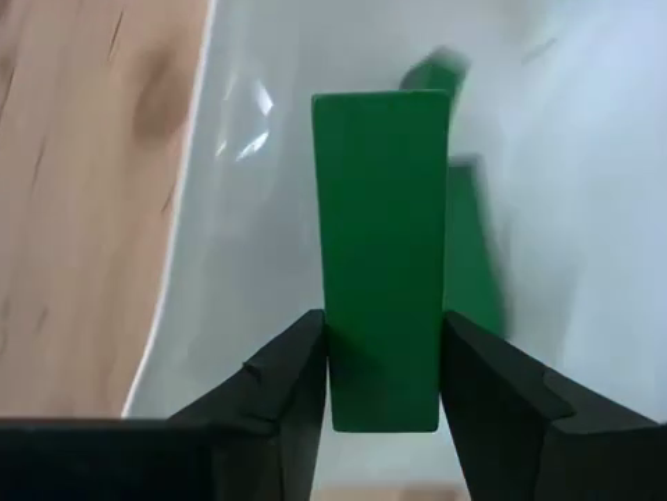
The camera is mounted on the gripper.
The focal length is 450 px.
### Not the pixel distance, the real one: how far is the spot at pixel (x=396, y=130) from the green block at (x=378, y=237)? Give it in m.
~0.020 m

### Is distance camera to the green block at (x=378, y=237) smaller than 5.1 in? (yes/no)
yes

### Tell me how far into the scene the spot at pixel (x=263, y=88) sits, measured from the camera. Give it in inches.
~6.7 in

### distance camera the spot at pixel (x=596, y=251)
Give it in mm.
~151 mm

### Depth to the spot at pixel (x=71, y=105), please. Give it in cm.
~15.5 cm

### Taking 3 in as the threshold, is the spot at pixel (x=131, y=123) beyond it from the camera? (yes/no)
yes

